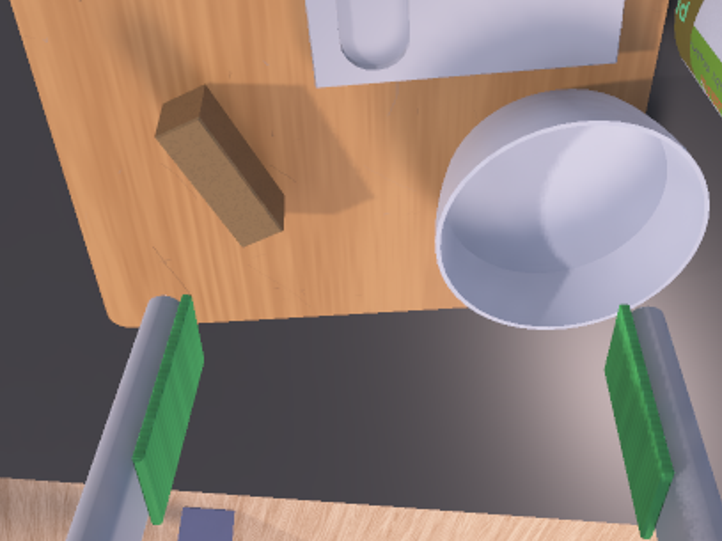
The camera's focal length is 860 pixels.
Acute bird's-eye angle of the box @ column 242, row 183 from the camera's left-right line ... 64°
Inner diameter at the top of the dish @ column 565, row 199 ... 0.104m
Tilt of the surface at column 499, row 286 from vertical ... 13°
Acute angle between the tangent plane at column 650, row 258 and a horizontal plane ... 78°
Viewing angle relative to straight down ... 43°
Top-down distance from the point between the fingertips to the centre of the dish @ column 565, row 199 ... 0.130m
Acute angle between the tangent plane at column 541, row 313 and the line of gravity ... 8°
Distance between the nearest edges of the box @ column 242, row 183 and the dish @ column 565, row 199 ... 0.060m
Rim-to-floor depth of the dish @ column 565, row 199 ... 0.028m
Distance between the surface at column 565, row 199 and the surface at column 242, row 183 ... 0.136m
